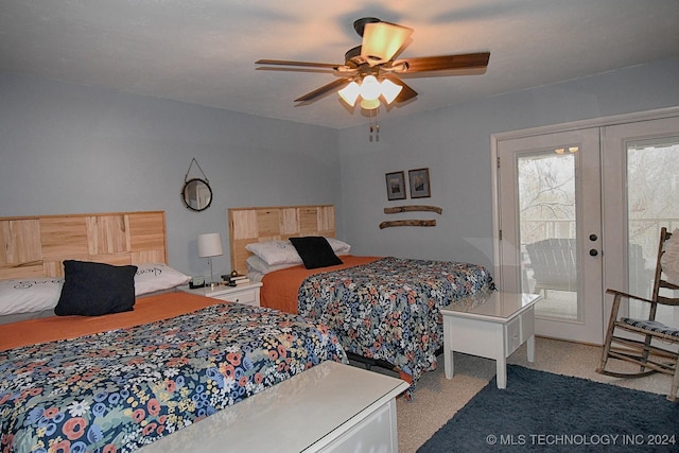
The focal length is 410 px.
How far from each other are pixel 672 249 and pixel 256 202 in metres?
3.67

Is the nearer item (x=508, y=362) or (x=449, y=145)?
(x=508, y=362)

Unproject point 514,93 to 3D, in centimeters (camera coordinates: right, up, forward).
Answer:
(169, 129, 402)

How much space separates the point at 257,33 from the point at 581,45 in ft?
7.20

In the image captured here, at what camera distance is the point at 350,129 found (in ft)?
17.6

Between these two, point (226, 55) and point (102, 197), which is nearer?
point (226, 55)

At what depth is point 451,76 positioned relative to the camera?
11.3 feet

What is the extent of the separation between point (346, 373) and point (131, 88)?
9.69ft

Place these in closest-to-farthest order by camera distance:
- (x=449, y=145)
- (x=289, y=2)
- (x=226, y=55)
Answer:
(x=289, y=2), (x=226, y=55), (x=449, y=145)

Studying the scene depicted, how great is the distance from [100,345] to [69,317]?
0.75m

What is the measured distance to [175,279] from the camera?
324cm

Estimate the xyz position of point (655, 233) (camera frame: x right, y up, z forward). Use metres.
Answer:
(2.61, -0.06, 3.42)

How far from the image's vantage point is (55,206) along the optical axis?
10.2 ft

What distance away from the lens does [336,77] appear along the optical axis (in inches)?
133

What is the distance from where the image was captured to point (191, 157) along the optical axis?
12.9 ft

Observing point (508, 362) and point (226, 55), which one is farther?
point (508, 362)

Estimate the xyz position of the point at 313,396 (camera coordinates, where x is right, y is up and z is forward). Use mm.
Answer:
(-106, -691, 1685)

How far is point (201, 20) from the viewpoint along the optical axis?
2266 millimetres

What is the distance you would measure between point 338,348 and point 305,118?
10.5ft

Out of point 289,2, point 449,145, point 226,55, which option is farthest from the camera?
point 449,145

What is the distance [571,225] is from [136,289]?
12.3ft

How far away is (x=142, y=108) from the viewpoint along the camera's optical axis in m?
3.61

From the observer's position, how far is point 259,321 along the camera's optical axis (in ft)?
7.34
